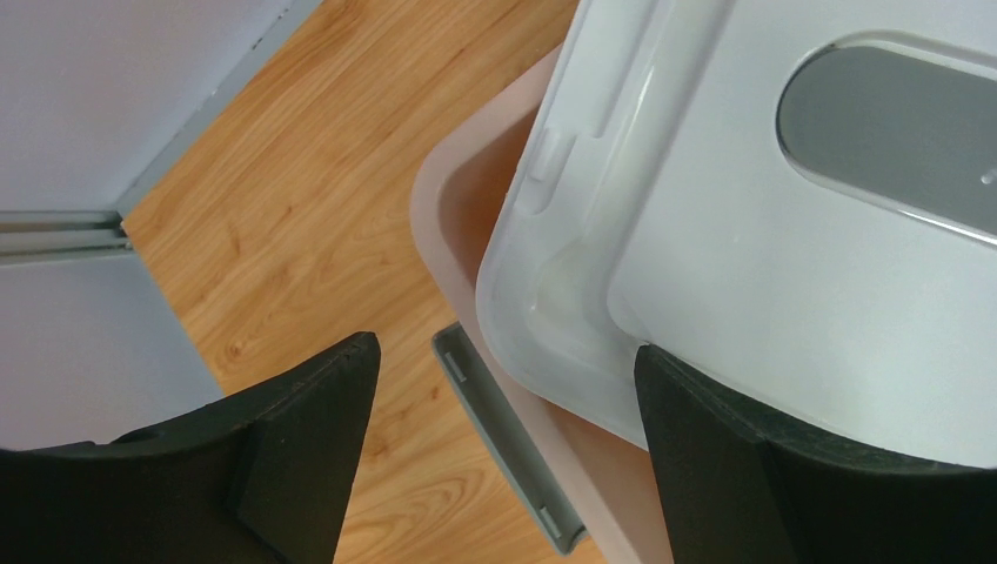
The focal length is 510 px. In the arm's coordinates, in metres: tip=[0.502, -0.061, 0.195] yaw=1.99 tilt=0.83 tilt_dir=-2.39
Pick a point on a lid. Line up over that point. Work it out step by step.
Lid: at (749, 217)
Going straight down, the gripper lands at: (518, 342)
Error right in the image ≈ 0.065 m
Error up in the image ≈ 0.039 m
Image right, in the arm's axes = (cos(yaw), sin(yaw)) = (cos(1.99), sin(1.99)) = (-0.407, 0.913)
Image up, in the arm's axes = (-sin(yaw), cos(yaw)) = (-0.913, -0.407)
Move = error right × image right + error up × image up = 0.065 × (-0.407, 0.913) + 0.039 × (-0.913, -0.407) = (-0.062, 0.043) m
Target = tip + move = (0.502, -0.061) + (-0.062, 0.043) = (0.440, -0.018) m
Distance to move = √((-0.062)² + 0.043²) = 0.075 m
Lined up to begin with (within 0.02 m)? 0.075 ≥ 0.02, so no
